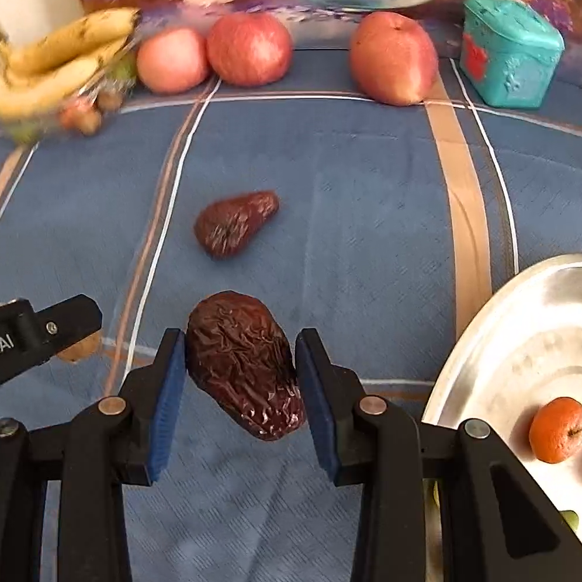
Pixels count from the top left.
**The teal box at <509, 49> should sit in the middle of the final image. Trimming is not allowed, only adding canvas: which side, left or right?**
right

**If the image were rotated 180 degrees, which side would the teal box at <509, 49> be on, left or right?**
left

